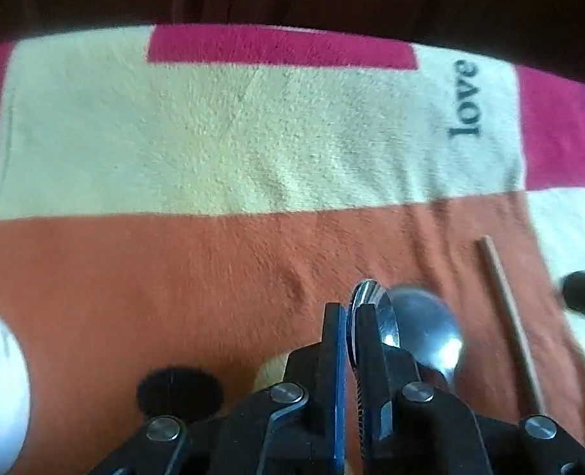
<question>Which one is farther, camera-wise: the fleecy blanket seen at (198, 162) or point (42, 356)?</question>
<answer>Farther: the fleecy blanket seen at (198, 162)</answer>
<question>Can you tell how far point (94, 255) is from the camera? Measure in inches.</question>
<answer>Somewhere near 7.0 inches.</answer>
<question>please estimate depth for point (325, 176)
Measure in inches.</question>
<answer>Its depth is about 8.4 inches.</answer>
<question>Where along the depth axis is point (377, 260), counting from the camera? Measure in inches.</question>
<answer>7.9 inches.</answer>
